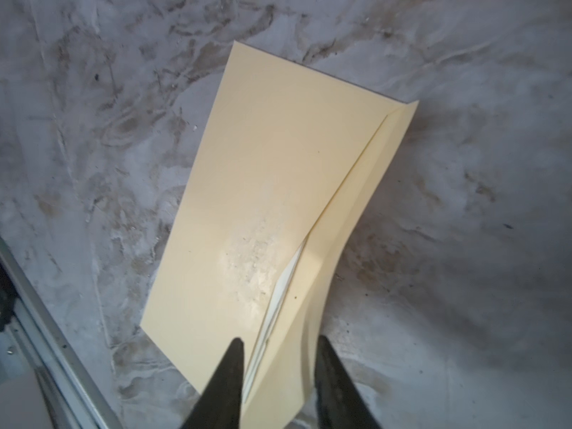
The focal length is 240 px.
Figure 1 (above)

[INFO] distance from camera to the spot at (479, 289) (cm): 11.1
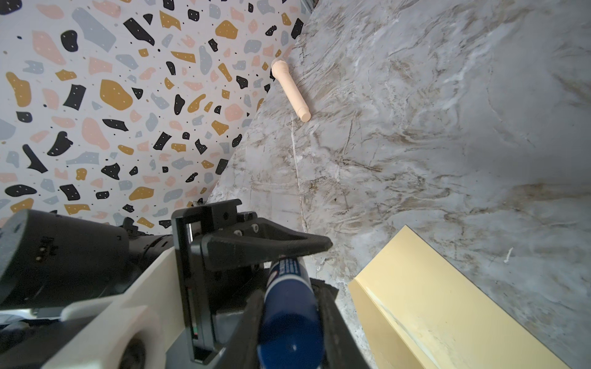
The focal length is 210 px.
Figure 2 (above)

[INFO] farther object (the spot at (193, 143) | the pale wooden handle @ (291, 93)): spot at (193, 143)
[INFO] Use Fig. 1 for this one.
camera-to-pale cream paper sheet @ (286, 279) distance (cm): 14.6
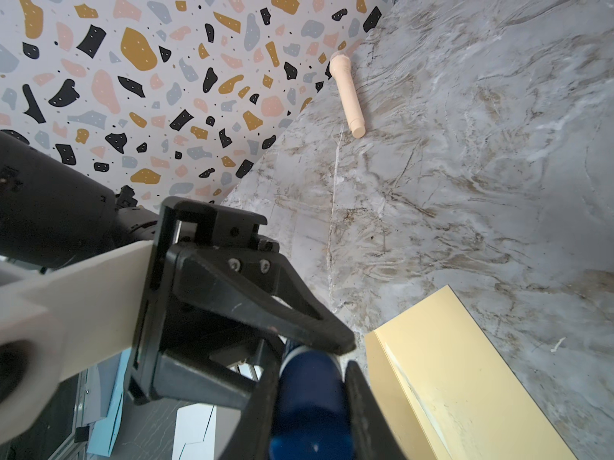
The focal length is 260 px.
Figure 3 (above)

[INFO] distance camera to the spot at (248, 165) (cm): 74.4
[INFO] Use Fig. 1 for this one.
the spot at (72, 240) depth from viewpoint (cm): 24.0
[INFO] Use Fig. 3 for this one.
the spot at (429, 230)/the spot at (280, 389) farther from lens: spot at (429, 230)
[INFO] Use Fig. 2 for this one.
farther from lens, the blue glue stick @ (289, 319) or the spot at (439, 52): spot at (439, 52)
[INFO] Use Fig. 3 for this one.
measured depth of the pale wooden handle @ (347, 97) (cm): 52.3
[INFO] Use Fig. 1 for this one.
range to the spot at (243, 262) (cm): 15.7
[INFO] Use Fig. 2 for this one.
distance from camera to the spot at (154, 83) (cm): 53.4
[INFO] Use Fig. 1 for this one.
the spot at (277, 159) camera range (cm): 14.4
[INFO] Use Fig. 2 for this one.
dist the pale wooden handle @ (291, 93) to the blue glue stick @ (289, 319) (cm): 51.7
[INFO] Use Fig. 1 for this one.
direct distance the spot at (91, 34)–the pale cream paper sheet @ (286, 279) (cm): 25.9
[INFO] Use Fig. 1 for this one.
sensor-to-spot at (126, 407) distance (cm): 22.2
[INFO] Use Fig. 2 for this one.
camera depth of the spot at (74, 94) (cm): 46.0
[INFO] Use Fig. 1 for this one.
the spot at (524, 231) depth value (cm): 10.4
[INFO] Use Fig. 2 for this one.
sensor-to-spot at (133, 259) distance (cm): 17.8
